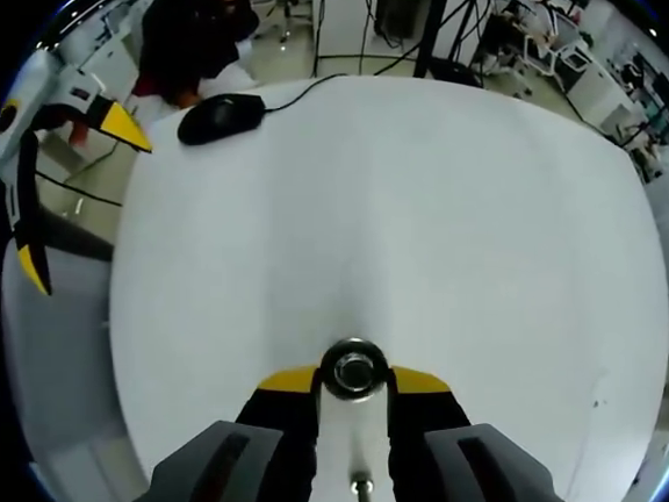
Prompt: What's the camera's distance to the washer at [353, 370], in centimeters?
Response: The washer at [353, 370] sits 11.7cm from the camera.

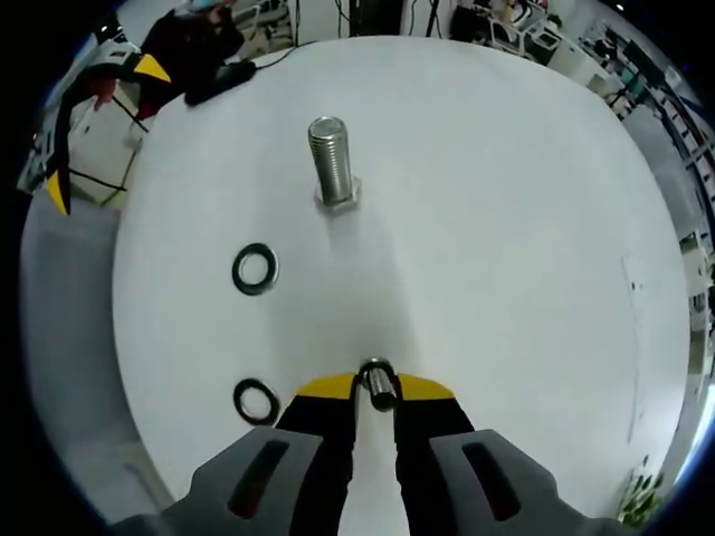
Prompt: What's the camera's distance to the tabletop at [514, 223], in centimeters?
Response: The tabletop at [514, 223] sits 15.6cm from the camera.

